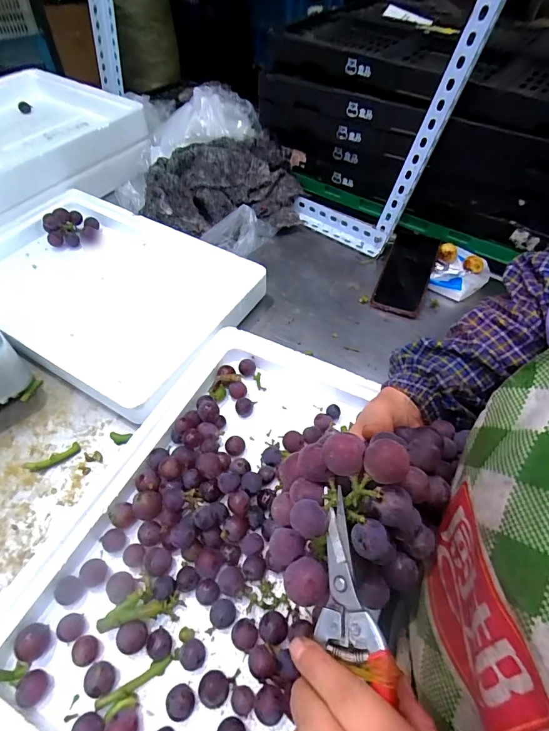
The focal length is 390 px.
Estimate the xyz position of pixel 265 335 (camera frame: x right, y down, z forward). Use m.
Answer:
(-0.014, -0.045, 0.589)

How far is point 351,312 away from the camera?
2.087 ft

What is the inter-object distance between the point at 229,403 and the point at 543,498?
0.360m

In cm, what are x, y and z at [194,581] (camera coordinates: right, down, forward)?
(-7.4, 20.1, 36.4)

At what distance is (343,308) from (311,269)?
101 millimetres

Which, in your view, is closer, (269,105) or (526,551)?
(526,551)

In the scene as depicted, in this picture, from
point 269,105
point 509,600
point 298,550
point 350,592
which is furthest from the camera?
point 269,105

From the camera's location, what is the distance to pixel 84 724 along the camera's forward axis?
30.3 centimetres

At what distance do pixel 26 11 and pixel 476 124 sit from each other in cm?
214.5

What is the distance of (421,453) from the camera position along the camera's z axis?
0.906 ft

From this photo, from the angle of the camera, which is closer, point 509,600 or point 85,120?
point 509,600

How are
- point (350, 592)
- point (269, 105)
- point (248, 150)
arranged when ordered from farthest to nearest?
point (248, 150), point (269, 105), point (350, 592)

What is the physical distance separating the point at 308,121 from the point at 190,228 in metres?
0.280

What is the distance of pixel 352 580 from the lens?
0.230 m

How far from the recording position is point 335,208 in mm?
775

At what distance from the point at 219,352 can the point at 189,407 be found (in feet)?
0.281

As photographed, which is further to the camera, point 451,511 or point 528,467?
point 451,511

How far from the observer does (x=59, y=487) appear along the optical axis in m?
0.444

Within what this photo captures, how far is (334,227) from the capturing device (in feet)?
2.431

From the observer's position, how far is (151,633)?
34.7 cm

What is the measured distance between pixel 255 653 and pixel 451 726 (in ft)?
0.535

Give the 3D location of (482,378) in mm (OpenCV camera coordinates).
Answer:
(199, 12, 376)

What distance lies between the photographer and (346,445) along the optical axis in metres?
0.240
